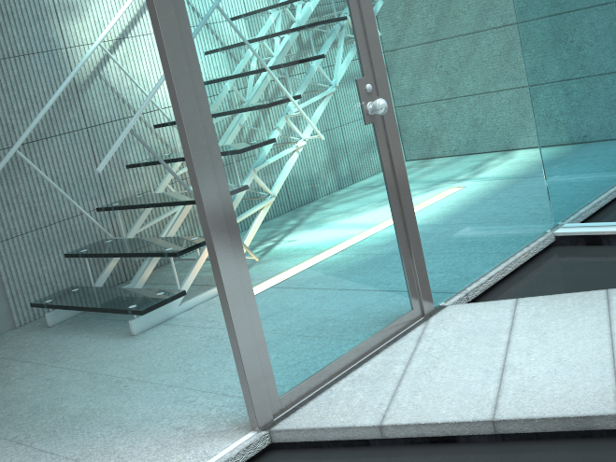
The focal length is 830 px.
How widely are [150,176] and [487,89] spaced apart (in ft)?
6.51

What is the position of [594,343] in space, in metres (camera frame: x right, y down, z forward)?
(0.76, 0.30, 2.26)

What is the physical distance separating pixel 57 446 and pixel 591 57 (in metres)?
2.32

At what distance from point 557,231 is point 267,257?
162 centimetres

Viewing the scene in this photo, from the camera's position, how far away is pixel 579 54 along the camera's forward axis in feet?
10.4

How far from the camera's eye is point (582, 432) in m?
1.91

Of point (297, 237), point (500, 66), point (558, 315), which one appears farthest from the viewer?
point (500, 66)

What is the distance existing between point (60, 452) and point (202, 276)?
173cm

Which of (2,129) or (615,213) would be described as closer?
(615,213)

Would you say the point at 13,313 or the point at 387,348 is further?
the point at 13,313

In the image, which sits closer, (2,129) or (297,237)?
(297,237)

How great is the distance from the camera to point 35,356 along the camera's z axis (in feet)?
10.7

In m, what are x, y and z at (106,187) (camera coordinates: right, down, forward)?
(-1.03, -0.22, 4.15)

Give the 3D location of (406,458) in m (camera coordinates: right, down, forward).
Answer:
(0.23, 0.54, 1.99)

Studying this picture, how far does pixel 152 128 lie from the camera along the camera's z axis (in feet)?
14.4

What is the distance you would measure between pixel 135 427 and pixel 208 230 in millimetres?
686

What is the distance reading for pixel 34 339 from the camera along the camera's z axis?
3.51m

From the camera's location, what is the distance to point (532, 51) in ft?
10.8

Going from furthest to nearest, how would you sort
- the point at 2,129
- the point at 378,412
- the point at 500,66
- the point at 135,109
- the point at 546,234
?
1. the point at 135,109
2. the point at 2,129
3. the point at 546,234
4. the point at 500,66
5. the point at 378,412

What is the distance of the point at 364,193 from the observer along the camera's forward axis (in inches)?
99.3

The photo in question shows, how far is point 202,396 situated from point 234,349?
43 centimetres

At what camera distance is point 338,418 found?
6.99 ft

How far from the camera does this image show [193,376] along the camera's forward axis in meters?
2.66
